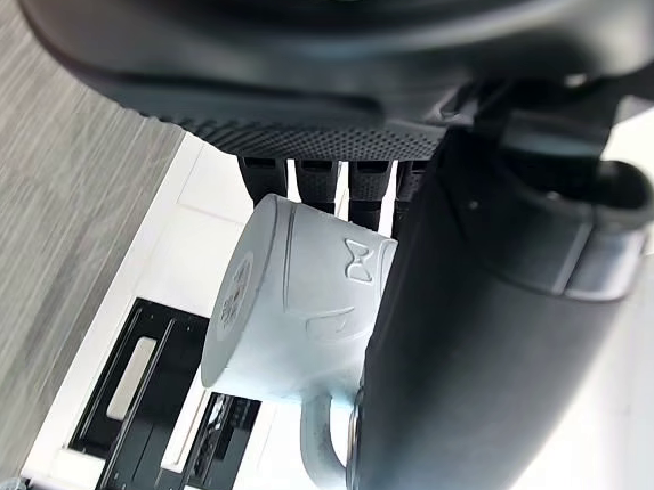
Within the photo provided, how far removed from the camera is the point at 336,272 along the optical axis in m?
0.103

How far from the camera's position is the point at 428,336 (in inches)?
1.92

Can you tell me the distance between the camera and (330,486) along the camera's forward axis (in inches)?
3.41

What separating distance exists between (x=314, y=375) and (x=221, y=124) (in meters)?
0.069

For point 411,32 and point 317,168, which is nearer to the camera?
point 411,32

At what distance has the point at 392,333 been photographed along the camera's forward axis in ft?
0.185

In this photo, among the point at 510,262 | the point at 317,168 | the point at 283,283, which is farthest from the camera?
the point at 317,168

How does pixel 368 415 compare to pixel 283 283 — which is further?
pixel 283 283

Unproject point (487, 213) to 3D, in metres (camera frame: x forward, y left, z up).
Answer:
(0.041, -0.020, 0.004)

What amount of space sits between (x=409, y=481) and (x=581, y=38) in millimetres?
72

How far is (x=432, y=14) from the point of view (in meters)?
0.038

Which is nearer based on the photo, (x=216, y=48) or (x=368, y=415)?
(x=216, y=48)

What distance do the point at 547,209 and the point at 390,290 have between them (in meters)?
0.029

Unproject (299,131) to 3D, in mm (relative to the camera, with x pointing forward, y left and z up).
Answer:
(82, 6, 27)

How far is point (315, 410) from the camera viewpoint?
9.5cm

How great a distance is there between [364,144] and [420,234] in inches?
1.60

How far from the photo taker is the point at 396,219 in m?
0.137

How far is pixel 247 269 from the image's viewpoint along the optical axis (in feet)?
0.369

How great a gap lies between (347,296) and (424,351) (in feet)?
0.167

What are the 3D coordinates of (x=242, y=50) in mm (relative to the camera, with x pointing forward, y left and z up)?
(44, 11, 25)

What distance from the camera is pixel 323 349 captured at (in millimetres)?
95

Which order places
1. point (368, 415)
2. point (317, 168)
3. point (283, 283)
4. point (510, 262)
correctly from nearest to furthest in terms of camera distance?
point (510, 262) → point (368, 415) → point (283, 283) → point (317, 168)

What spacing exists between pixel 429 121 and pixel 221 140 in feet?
0.199
